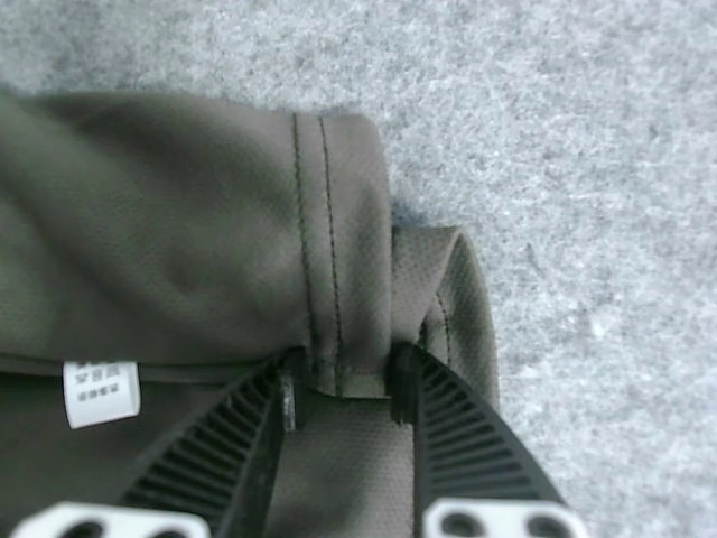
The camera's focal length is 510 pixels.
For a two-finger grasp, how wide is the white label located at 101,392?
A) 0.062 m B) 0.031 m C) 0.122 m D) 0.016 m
D
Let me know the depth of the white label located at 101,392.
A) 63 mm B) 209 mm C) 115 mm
C
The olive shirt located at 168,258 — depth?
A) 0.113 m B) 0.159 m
A
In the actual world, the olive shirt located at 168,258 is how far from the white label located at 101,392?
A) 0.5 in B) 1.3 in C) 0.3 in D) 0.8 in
B
